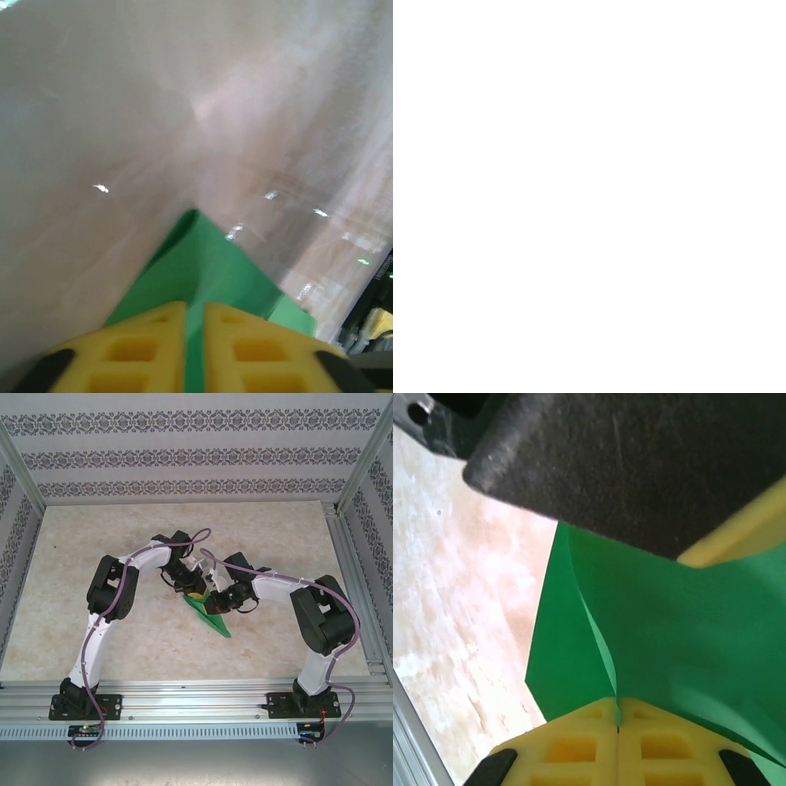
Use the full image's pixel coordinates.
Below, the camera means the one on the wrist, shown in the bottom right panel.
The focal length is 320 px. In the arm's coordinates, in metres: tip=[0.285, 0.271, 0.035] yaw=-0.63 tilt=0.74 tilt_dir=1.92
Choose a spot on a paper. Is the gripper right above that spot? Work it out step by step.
Paper: pixel (724, 639)
Spot straight below the gripper: (658, 692)
Error right in the picture: about 0.021 m
Error up in the picture: about 0.020 m
Picture right, in the arm's axes = (cos(yaw), sin(yaw)) = (cos(-0.63), sin(-0.63)) = (0.808, -0.589)
Picture up, in the arm's axes = (-sin(yaw), cos(yaw)) = (0.589, 0.808)
Move = error right * picture right + error up * picture up = 0.021 * (0.808, -0.589) + 0.020 * (0.589, 0.808) = (0.029, 0.004) m
Goal = tip + move = (0.285, 0.271) + (0.029, 0.004) = (0.314, 0.275) m
Distance to move = sqrt(0.029^2 + 0.004^2) = 0.029 m
Lined up (within 0.02 m)? 0.029 >= 0.02, so no
